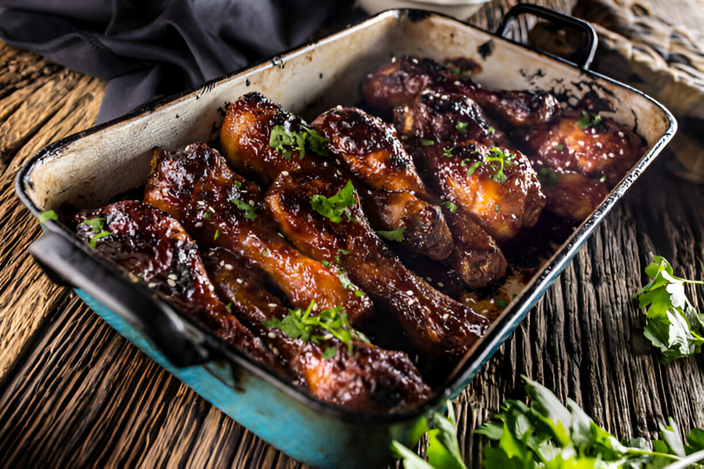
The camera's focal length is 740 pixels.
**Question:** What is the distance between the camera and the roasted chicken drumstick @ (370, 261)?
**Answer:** It's about 0.382 metres away.

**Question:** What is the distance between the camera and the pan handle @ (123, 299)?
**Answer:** It's about 0.288 metres away.

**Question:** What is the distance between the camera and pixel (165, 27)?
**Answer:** It's about 0.495 metres away.

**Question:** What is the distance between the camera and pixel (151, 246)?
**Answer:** It's about 0.346 metres away.

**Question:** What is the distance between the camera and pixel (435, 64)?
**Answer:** It's about 0.509 metres away.

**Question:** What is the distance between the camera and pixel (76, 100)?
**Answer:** It's about 0.508 metres away.

